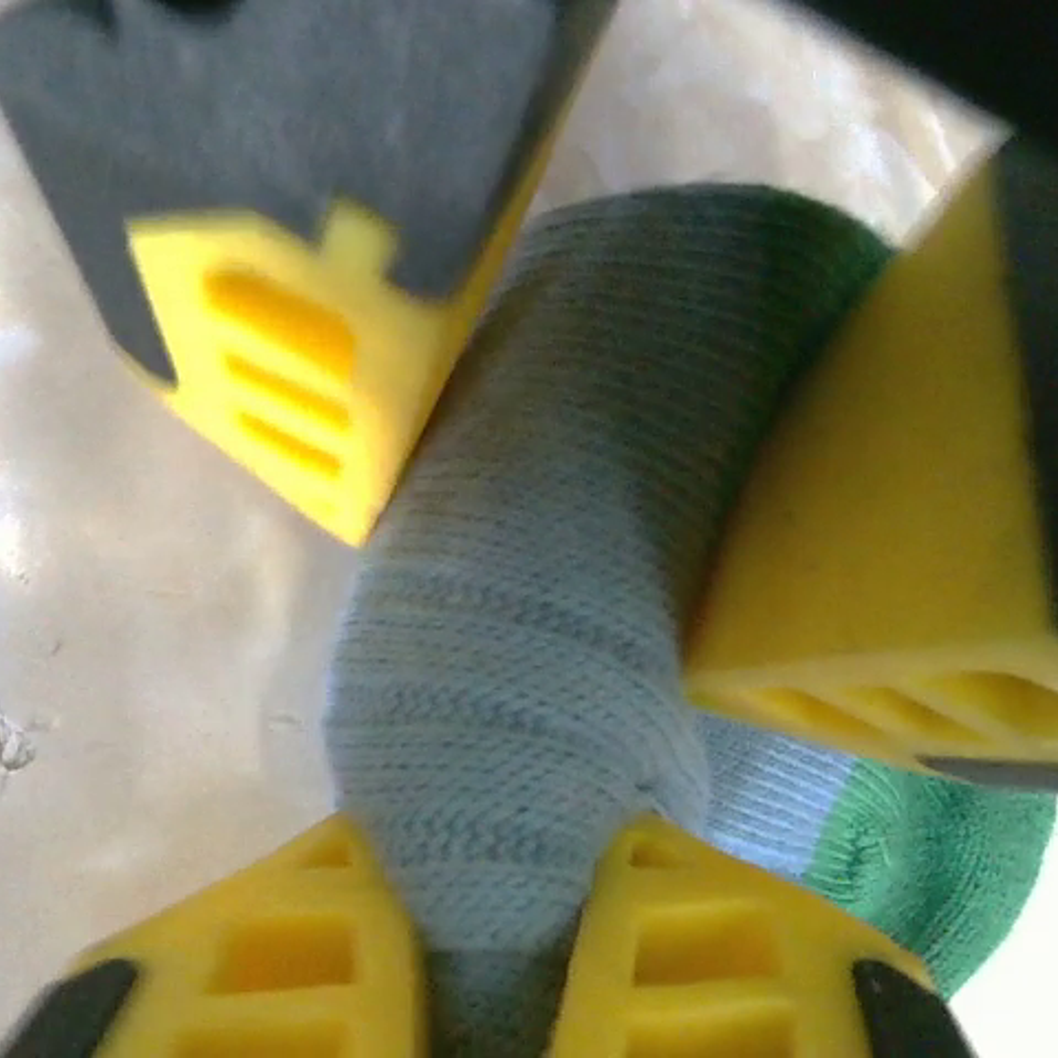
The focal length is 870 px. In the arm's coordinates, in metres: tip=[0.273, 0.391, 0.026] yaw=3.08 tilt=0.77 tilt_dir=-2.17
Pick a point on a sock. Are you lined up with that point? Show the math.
Sock: pixel (510, 717)
Spot straight below the gripper: (390, 843)
Error right in the image ≈ -0.006 m, ignoring height (the point only appears right of the landing spot because of the viewpoint)
Error up in the image ≈ 0.017 m
Image right, in the arm's axes = (cos(yaw), sin(yaw)) = (cos(3.08), sin(3.08)) = (-0.998, 0.062)
Image up, in the arm's axes = (-sin(yaw), cos(yaw)) = (-0.062, -0.998)
Move = error right * image right + error up * image up = -0.006 * (-0.998, 0.062) + 0.017 * (-0.062, -0.998) = (0.005, -0.017) m
Goal = tip + move = (0.273, 0.391) + (0.005, -0.017) = (0.278, 0.374) m
Distance to move = sqrt(0.005^2 + (-0.017)^2) = 0.018 m
Lined up (within 0.02 m)? 0.018 < 0.02, so yes
